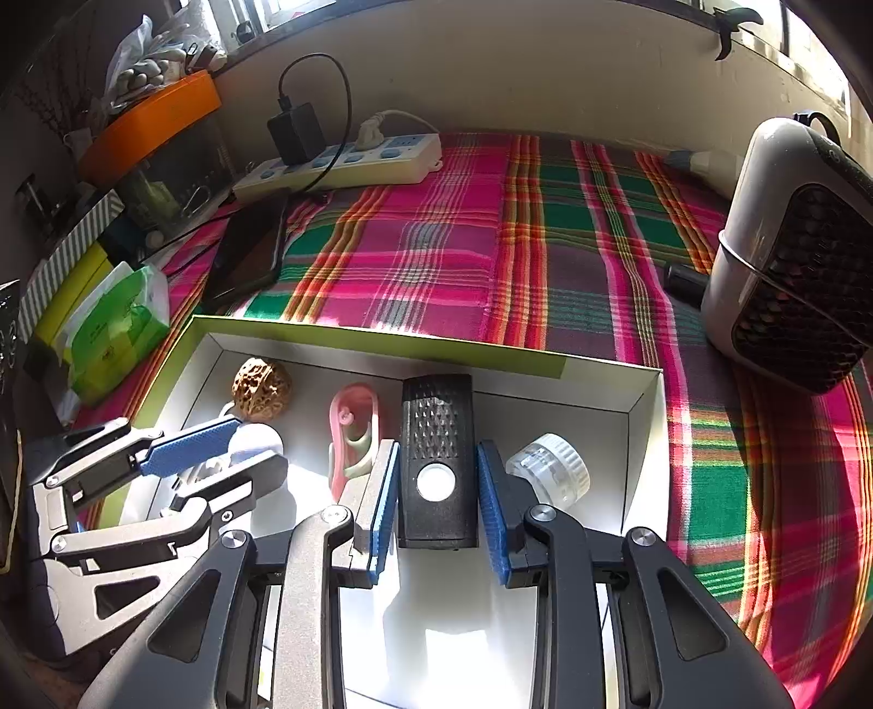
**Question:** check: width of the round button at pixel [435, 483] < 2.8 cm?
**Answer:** Yes

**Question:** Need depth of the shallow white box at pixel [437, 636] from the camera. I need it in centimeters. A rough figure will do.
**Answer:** 10 cm

